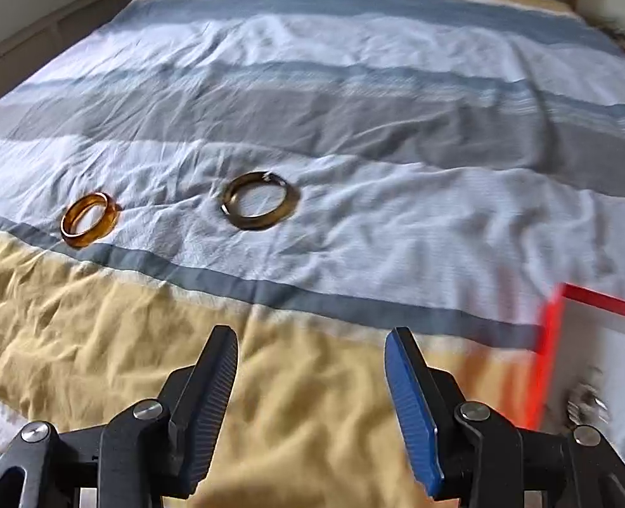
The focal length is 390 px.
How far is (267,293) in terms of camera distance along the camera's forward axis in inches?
12.71

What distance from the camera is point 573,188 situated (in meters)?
0.364

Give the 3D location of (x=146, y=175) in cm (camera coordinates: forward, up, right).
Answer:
(43.5, 9.2, -20.0)

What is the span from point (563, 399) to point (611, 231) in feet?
0.651

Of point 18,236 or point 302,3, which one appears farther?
point 302,3

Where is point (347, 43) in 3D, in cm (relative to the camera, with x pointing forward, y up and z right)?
(68.0, 40.7, 6.8)

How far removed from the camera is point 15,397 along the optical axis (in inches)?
10.01

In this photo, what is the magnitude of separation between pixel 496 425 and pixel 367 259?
269 millimetres

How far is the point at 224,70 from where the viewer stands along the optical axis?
63.1cm

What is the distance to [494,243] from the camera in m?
0.327

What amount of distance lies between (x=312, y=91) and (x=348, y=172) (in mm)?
202

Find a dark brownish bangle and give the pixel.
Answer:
(259,200)

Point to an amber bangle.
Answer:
[89, 218]

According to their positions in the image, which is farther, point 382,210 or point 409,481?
point 382,210

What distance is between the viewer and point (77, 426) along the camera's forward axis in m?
0.241

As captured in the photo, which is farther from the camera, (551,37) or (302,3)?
(302,3)

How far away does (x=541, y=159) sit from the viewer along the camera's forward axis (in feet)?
1.280

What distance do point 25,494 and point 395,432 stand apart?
23.4cm

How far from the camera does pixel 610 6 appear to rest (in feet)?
3.781
